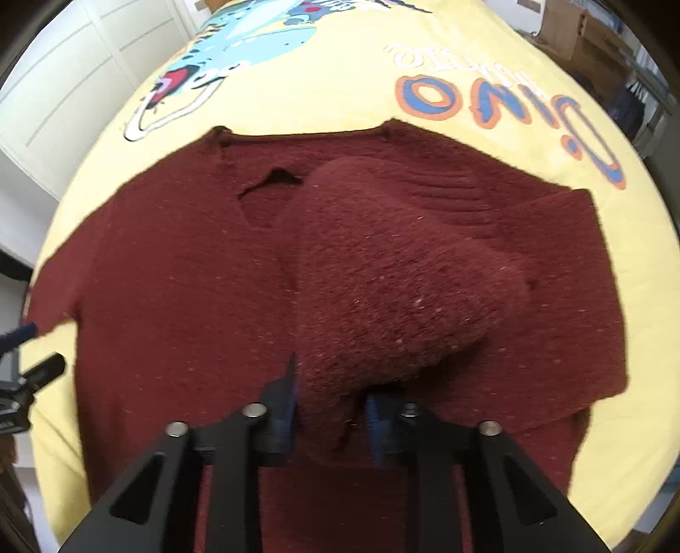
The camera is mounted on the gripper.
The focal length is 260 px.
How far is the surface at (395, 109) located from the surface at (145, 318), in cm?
31.8 cm

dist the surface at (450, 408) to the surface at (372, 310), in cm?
9.2 cm

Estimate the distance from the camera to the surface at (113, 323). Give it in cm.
18.8 cm

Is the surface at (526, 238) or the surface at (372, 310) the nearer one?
the surface at (372, 310)

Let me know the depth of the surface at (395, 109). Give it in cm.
22.6 cm

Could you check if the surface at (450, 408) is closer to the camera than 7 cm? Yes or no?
no

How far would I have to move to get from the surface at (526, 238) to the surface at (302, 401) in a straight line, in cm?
17.7 cm

